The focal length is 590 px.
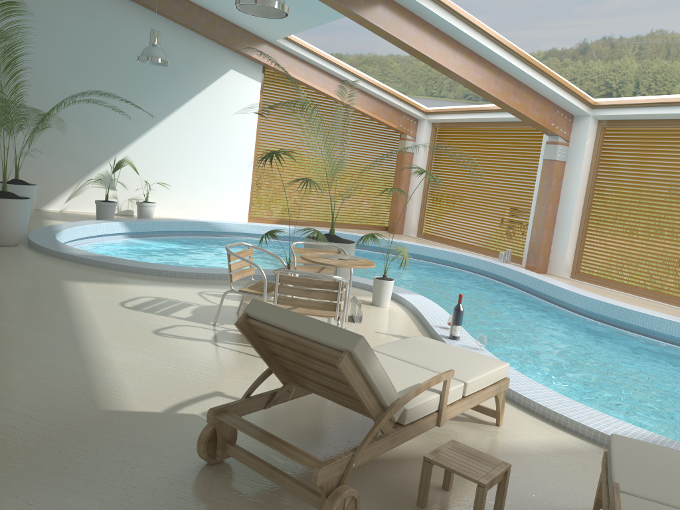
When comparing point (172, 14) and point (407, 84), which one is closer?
point (172, 14)

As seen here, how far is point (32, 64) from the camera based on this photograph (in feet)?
37.2

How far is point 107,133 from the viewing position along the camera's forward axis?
12212 mm

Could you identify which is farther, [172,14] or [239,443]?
[172,14]

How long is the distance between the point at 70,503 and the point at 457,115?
13003mm

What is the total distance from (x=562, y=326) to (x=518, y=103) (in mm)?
4279

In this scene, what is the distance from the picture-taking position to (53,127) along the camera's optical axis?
11.7 metres

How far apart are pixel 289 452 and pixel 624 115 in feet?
32.3

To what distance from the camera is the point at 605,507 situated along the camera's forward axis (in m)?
2.42

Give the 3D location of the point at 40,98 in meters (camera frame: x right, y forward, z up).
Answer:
(-5.86, 11.52, 3.06)

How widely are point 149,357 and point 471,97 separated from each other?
17.7 meters

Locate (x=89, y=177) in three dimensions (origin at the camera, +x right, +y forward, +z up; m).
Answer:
(-5.19, 12.20, 1.60)

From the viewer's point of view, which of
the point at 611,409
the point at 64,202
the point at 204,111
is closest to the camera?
the point at 611,409

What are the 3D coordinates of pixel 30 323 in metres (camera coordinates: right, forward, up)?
(-2.52, 4.80, -0.56)

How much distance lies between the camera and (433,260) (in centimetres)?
1308

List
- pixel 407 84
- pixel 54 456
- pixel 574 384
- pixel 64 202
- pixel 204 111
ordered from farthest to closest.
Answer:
pixel 407 84, pixel 204 111, pixel 64 202, pixel 574 384, pixel 54 456

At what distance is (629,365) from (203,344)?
481 cm

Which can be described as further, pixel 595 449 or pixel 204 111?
pixel 204 111

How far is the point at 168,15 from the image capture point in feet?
39.7

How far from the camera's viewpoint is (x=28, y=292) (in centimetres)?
572

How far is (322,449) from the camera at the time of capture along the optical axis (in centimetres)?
326

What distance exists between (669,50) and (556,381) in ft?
47.9

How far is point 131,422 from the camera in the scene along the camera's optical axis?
10.9 ft
